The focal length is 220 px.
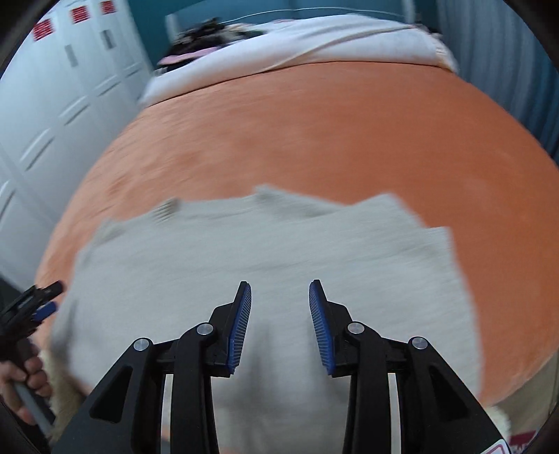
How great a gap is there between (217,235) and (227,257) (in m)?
0.04

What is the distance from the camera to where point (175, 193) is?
1.095ft

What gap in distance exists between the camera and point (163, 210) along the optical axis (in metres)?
0.30

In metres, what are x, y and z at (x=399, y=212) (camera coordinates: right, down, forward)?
(0.134, -0.025, 0.220)

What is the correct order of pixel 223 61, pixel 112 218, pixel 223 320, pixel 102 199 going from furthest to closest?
pixel 223 61, pixel 102 199, pixel 112 218, pixel 223 320

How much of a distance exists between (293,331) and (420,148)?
1.207 ft

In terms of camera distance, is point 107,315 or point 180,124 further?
point 180,124

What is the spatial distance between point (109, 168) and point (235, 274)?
59.5cm

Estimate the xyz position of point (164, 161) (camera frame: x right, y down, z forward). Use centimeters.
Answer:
(-26.1, -16.2, 41.2)

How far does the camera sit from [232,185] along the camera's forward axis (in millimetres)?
319

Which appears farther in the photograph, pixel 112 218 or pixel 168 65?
pixel 168 65

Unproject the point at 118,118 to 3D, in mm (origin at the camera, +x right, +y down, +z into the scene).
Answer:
(-1285, -909, 1164)

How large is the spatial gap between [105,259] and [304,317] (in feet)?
1.05

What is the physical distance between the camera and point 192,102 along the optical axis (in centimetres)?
63.9

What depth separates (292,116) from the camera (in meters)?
0.42

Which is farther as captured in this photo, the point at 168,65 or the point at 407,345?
the point at 168,65

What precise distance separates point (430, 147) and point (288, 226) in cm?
32.2

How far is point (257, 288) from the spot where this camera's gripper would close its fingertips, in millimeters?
83

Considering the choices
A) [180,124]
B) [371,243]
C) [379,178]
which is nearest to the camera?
[371,243]

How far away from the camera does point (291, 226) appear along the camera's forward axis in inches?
9.49

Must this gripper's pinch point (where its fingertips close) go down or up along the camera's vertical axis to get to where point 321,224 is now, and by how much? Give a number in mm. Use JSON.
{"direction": "up", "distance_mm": 47}

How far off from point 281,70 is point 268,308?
2.968ft

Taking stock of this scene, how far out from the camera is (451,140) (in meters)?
0.32

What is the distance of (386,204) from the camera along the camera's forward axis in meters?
0.23

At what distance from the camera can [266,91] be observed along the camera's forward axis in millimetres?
550

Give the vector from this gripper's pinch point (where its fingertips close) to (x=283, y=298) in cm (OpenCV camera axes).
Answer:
(0.0, 2.3, 6.8)

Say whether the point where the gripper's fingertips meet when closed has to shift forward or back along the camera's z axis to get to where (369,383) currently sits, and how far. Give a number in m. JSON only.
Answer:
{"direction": "back", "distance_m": 0.078}
